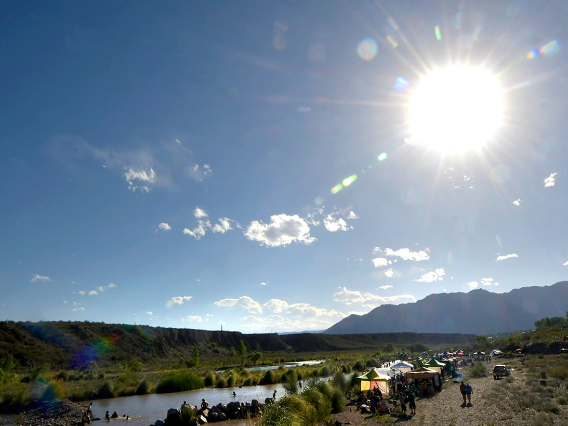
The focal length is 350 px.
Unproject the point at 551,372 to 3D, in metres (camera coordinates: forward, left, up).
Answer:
(29.12, -23.48, -14.03)

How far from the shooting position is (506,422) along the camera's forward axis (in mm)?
15516

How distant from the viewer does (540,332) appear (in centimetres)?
7531

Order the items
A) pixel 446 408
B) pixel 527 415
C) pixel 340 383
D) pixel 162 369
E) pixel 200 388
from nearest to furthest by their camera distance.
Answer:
pixel 527 415, pixel 446 408, pixel 340 383, pixel 200 388, pixel 162 369

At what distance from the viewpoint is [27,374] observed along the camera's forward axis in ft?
179

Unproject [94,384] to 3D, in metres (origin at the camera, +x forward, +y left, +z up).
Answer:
(41.10, 21.91, -19.98)

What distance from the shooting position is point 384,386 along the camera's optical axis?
94.9 ft

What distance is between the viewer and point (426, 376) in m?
28.0

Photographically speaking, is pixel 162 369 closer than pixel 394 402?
No

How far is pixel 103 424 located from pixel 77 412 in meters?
5.52

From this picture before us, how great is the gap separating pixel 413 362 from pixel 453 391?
852 inches

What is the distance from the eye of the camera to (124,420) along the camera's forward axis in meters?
25.5

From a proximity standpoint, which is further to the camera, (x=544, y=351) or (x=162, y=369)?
(x=162, y=369)

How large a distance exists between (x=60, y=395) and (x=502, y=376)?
42.6 m

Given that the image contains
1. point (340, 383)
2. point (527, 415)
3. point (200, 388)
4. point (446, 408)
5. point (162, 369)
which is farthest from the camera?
point (162, 369)

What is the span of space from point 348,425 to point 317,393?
2768mm

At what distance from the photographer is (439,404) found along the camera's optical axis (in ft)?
75.1

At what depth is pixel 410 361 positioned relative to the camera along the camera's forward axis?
2186 inches

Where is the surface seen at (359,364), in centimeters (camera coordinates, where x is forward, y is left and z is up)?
(5500, -1227, -2444)

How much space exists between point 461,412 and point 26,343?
85811 millimetres

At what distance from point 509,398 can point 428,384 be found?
8480 mm

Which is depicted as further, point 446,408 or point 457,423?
point 446,408

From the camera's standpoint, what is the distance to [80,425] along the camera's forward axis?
80.6 feet
